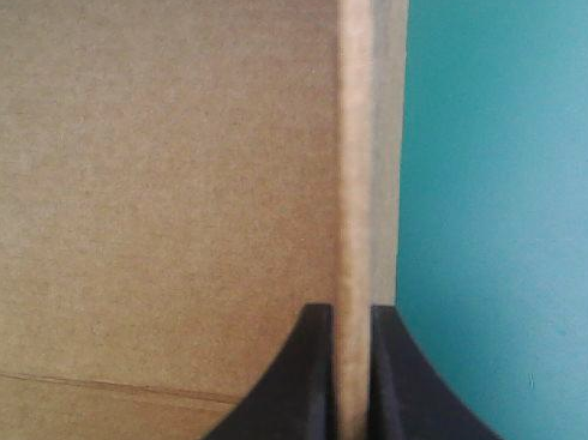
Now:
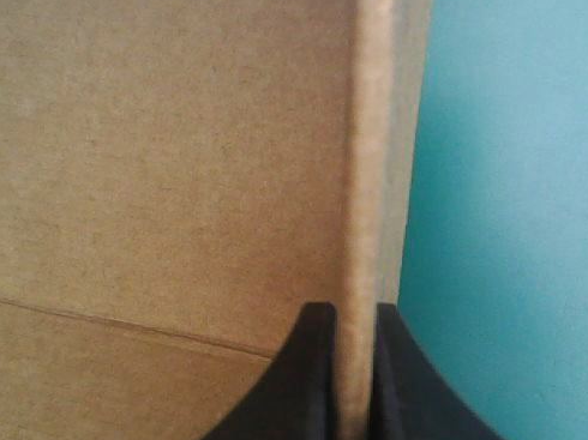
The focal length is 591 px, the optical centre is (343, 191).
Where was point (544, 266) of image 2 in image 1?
[490, 328]
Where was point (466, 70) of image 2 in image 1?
[467, 190]
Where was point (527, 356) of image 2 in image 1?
[466, 387]
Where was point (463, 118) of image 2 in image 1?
[458, 220]
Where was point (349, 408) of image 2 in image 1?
moved
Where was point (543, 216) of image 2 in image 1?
[496, 294]
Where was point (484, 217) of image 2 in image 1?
[458, 287]
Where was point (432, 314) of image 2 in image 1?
hidden
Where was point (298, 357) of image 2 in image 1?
on the gripper
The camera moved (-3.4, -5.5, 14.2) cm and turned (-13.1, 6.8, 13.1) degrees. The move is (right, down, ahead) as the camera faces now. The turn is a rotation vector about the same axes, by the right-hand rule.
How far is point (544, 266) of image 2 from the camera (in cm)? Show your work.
Same point in image 1: (490, 328)
Lens distortion: small
With the camera's turn undone = (490, 328) rotated by (13.1, -6.8, -13.1) degrees = (426, 163)
Parallax in x = 426 - 544 = -118 px
Pixels from centre = 426 - 343 = 83 px
Depth = (focal length * move right - pixels from centre * move ahead) / parallax = (591 * (-3.4) - 83 * 14.2) / (-118) = (-2009.4 - 1178.6) / (-118) = -3188 / (-118) = 27.0 cm
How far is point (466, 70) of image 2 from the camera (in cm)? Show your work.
Same point in image 1: (467, 190)
Lens distortion: small
With the camera's turn undone = (467, 190) rotated by (13.1, -6.8, -13.1) degrees = (379, 34)
Parallax in x = 379 - 466 = -87 px
Pixels from centre = 379 - 343 = 36 px
Depth = (focal length * move right - pixels from centre * move ahead) / parallax = (591 * (-3.4) - 36 * 14.2) / (-87) = (-2009.4 - 511.2) / (-87) = -2520.6 / (-87) = 29.0 cm
